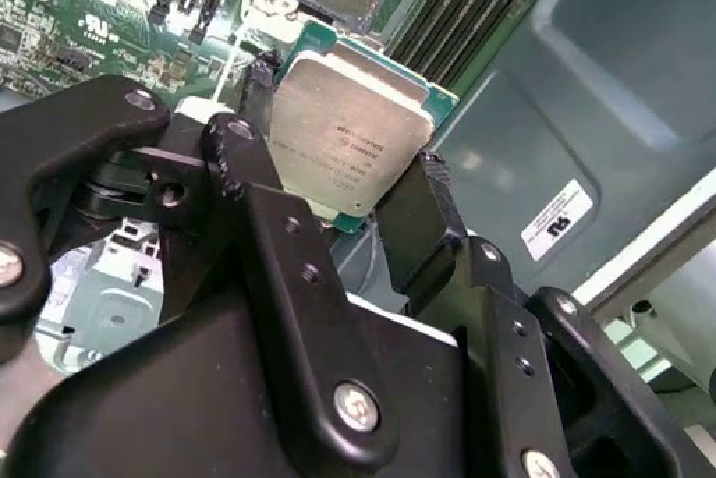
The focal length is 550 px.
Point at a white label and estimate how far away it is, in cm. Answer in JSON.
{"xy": [571, 205], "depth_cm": 19.5}
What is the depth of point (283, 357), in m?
0.066
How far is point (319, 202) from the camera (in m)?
0.159
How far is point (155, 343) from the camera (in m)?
0.067
